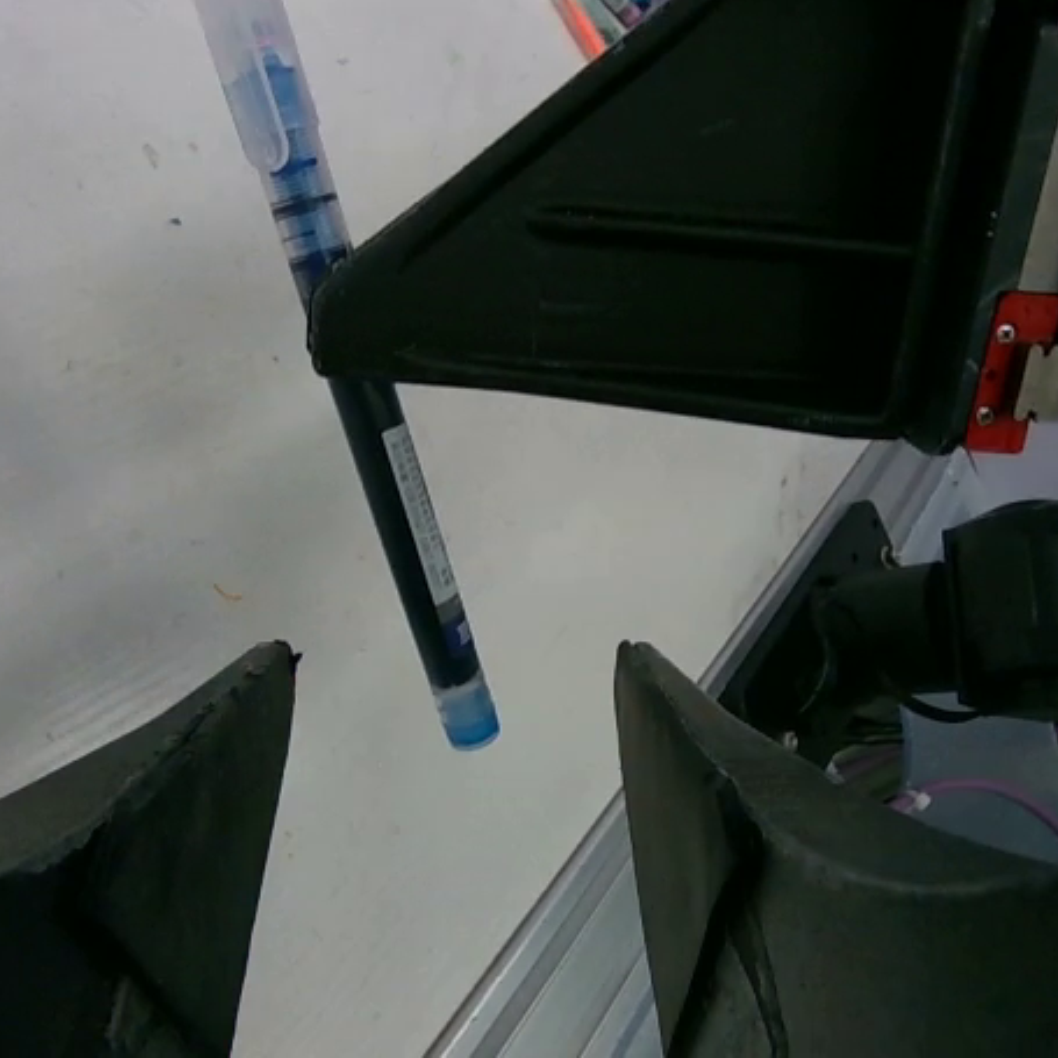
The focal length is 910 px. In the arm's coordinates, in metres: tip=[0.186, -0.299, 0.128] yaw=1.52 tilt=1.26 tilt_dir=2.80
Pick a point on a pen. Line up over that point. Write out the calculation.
Pen: at (240, 1)
Spot straight below the gripper: (455, 658)
Gap right in the picture ≈ -0.057 m
Gap up in the picture ≈ 0.081 m
Picture right, in the arm's axes = (cos(yaw), sin(yaw)) = (cos(1.52), sin(1.52)) = (0.051, 0.999)
Picture up, in the arm's axes = (-sin(yaw), cos(yaw)) = (-0.999, 0.051)
Move = gap right · picture right + gap up · picture up = -0.057 · (0.051, 0.999) + 0.081 · (-0.999, 0.051) = (-0.084, -0.053) m
Goal = tip + move = (0.186, -0.299) + (-0.084, -0.053) = (0.102, -0.352) m
Length of the move = √((-0.084)² + (-0.053)²) = 0.099 m
Lined up before moving (within 0.02 m)? 0.099 ≥ 0.02, so no
